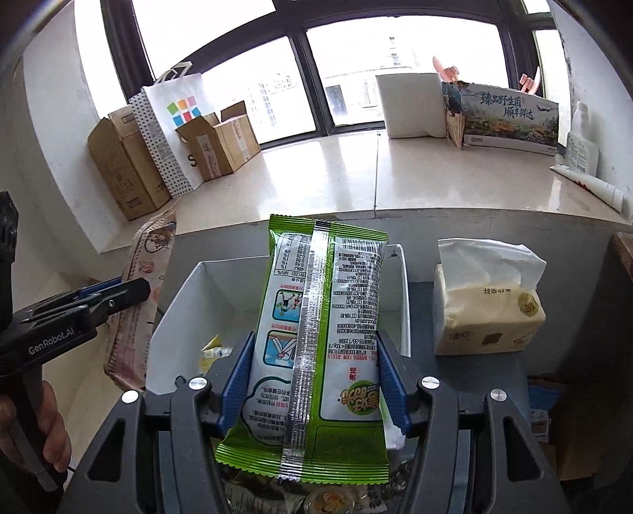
Estimate the true distance between the surface at (x=325, y=149) and the surface at (x=451, y=342). Measure in centimeters. Round it. Leave out the unit. Answer: 56
How much is the distance from the surface at (x=349, y=197) to the surface at (x=192, y=229)? Measure in centimeters. Round it. Leave out the unit. Answer: 30
the surface at (x=451, y=342) or the surface at (x=325, y=149) nearer to camera Answer: surface at (x=451, y=342)
Need the closer of the surface at (x=349, y=197) and the surface at (x=192, y=229) to the camera. Answer: surface at (x=349, y=197)
What's the camera depth reading for the surface at (x=383, y=74)? Measure in centimeters. Round it. Leave out the unit. Answer: 42
I'm checking: the surface at (x=241, y=320) further than 60 cm from the camera? Reply YES or NO. Answer: NO
